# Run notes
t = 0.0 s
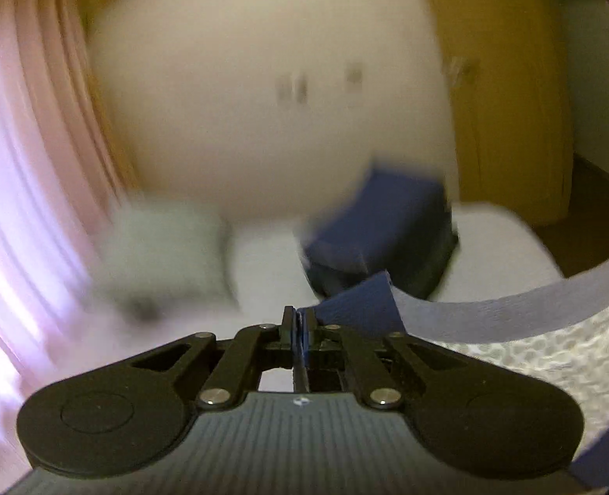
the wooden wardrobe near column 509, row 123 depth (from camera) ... 113.2 centimetres
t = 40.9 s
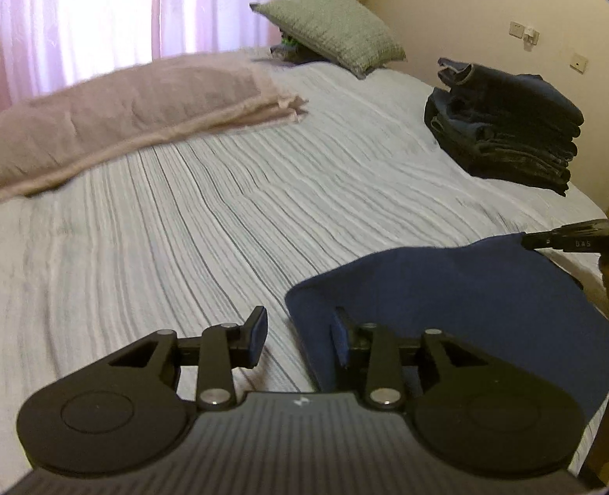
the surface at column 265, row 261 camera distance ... 24.8 centimetres
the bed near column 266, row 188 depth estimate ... 32.9 centimetres
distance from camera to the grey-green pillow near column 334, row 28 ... 60.8 centimetres
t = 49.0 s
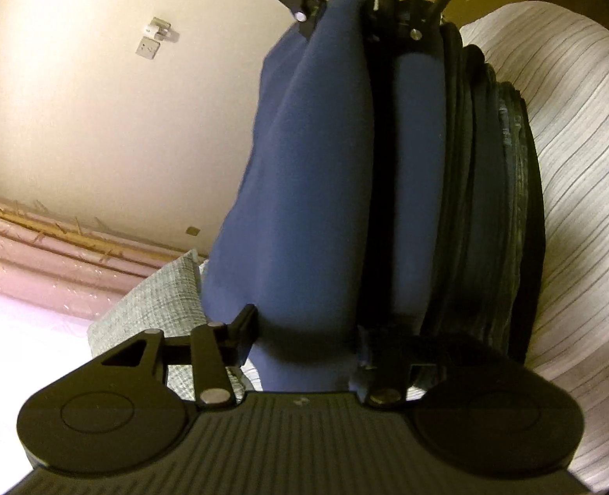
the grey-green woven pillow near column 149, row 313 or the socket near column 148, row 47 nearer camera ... The grey-green woven pillow
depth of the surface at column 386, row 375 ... 7.0 centimetres
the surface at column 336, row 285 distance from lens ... 11.6 centimetres
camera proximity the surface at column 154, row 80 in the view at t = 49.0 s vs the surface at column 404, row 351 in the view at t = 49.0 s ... The surface at column 404, row 351 in the view at t = 49.0 s
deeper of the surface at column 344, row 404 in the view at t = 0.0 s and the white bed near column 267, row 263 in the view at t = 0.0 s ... The white bed near column 267, row 263 in the view at t = 0.0 s
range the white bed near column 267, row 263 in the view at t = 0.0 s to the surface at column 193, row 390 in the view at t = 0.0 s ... 63.1 centimetres
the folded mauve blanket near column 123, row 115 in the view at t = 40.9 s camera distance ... 32.3 centimetres
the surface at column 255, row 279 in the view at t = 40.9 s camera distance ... 23.5 centimetres
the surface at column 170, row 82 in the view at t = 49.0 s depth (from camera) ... 95.3 centimetres
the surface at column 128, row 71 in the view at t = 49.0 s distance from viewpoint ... 84.5 centimetres
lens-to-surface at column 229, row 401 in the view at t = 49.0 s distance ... 6.1 centimetres
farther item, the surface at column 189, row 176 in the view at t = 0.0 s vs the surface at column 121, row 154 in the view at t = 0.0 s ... The surface at column 189, row 176 in the view at t = 0.0 s
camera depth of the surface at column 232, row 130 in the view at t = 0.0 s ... 157.1 centimetres
